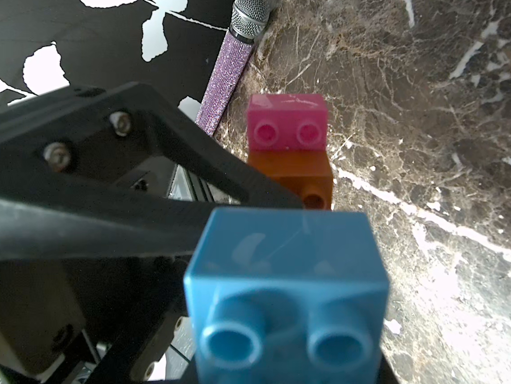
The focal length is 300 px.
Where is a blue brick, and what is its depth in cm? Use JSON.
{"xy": [285, 272], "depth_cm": 4.8}
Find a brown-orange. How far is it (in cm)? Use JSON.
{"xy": [295, 170], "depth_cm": 10.7}
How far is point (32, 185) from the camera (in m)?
0.072
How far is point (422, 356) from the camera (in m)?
0.199
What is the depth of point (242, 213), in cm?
6.1
